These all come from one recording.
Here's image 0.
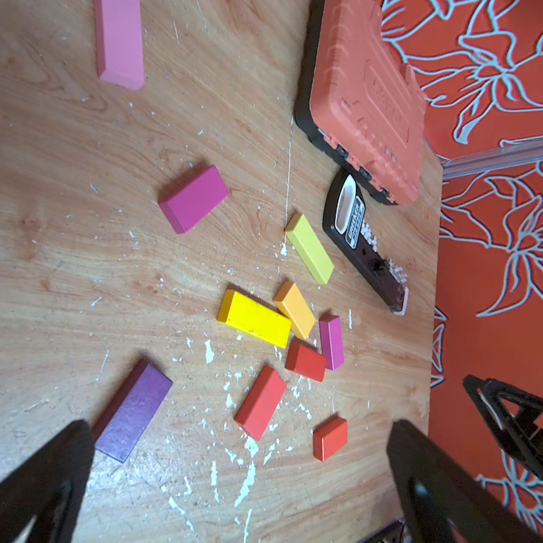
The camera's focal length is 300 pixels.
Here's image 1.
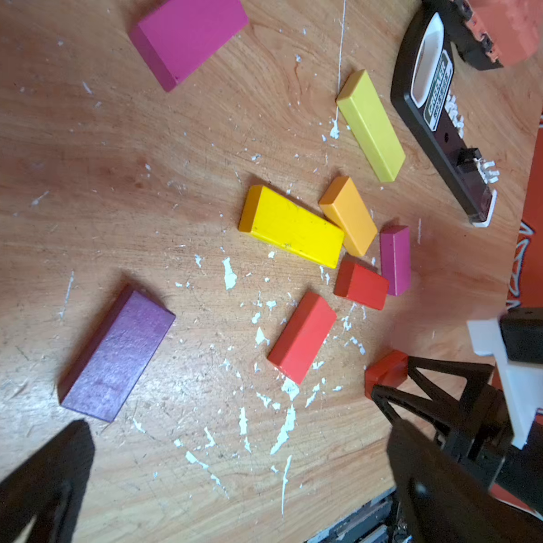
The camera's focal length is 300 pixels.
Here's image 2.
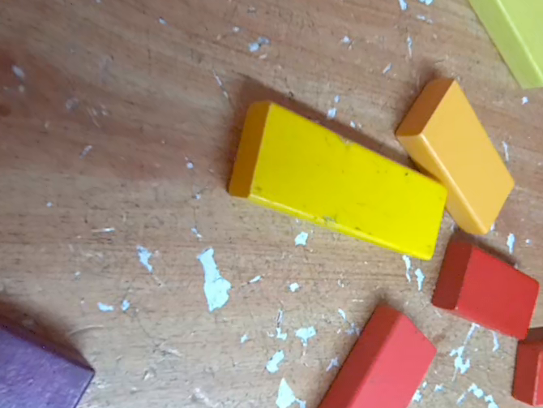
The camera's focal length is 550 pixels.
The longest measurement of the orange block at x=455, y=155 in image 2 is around 6 cm.
